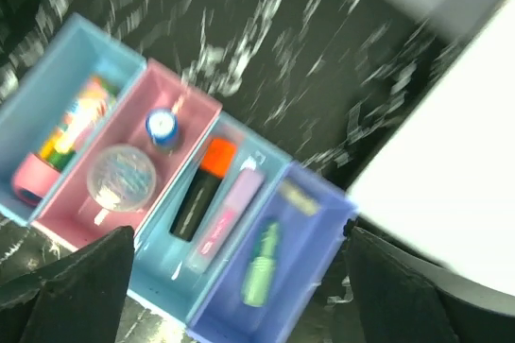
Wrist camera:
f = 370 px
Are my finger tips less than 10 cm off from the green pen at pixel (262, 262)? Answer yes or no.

no

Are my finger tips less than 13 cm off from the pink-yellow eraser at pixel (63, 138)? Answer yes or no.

no

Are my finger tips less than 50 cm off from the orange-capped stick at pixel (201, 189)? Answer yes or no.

yes

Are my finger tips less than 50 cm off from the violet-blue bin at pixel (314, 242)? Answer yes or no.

yes

